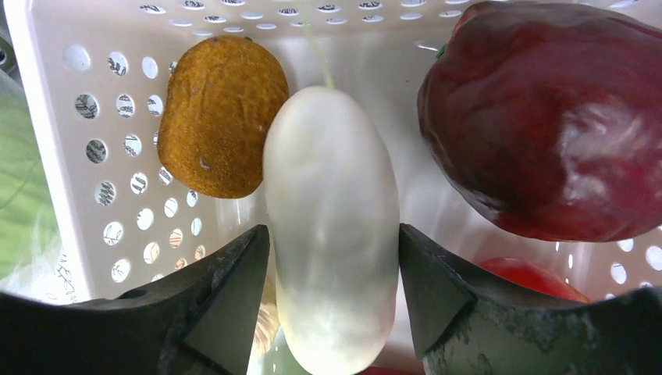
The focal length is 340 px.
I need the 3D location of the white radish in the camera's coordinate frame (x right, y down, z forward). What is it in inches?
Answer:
(-0.1, -0.2, 4.1)
